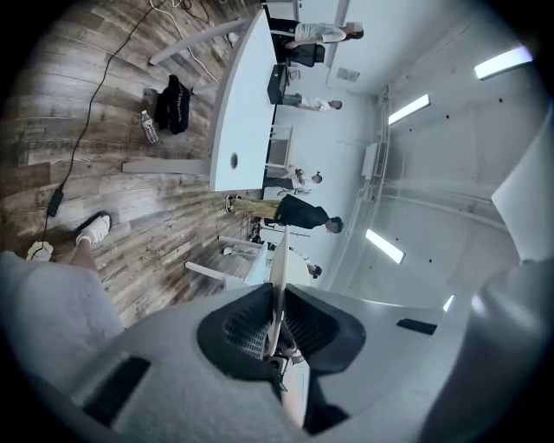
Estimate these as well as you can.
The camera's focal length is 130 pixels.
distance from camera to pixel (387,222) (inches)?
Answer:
About 110.4 in from the camera.
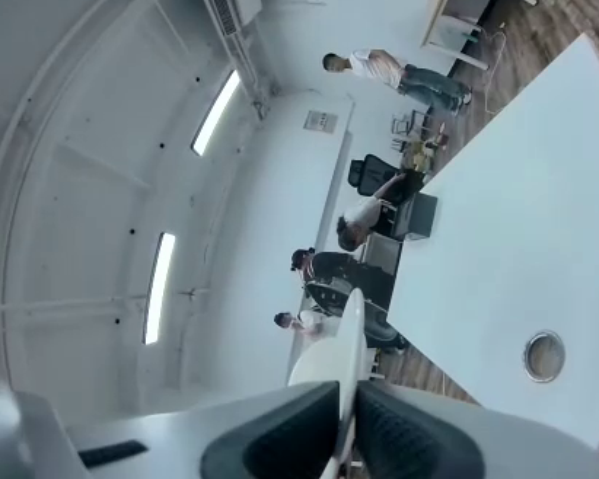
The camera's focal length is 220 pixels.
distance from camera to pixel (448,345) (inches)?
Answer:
About 13.9 in from the camera.
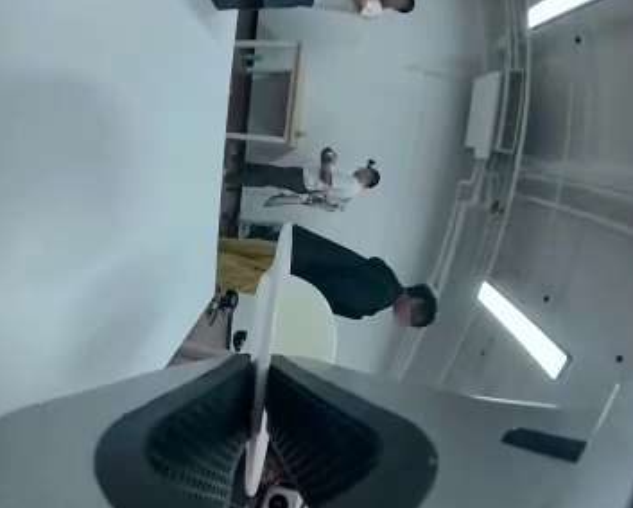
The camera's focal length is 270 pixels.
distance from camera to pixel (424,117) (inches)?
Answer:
About 120.3 in from the camera.
